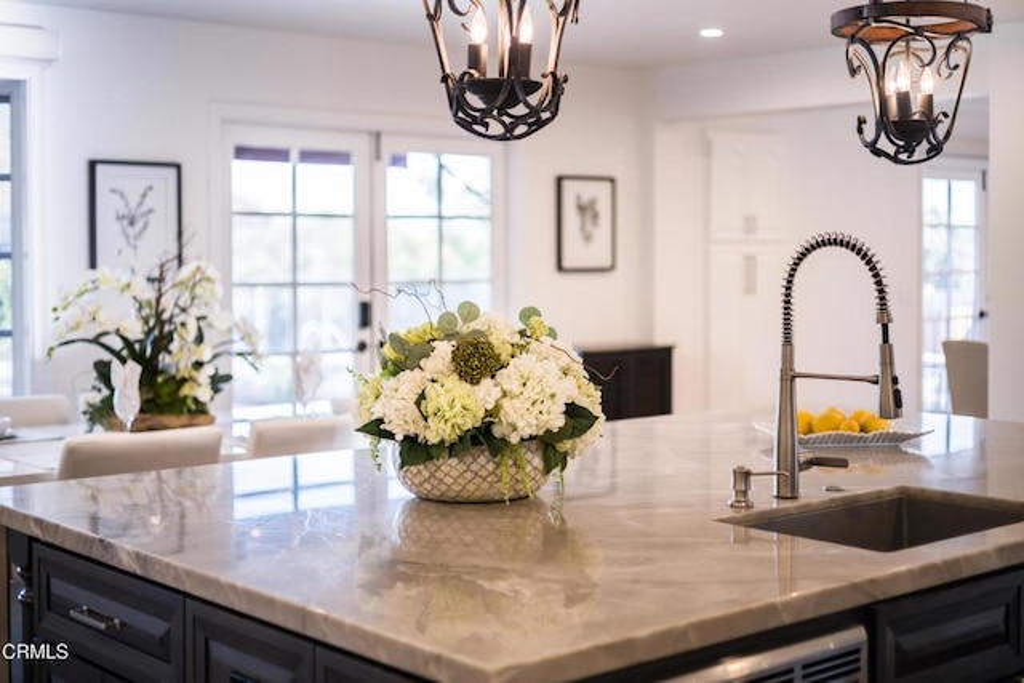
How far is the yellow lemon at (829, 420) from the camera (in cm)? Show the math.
Edge pixels: (812, 422), (846, 418)
Actual size ≈ 8.5 cm
Apparent size = √((846 - 812)² + (422 - 418)²) = 34 px
Focal length ≈ 1360 px
Depth = focal length · actual size / apparent size = 1360 · 8.5 / 34 = 340.0 cm
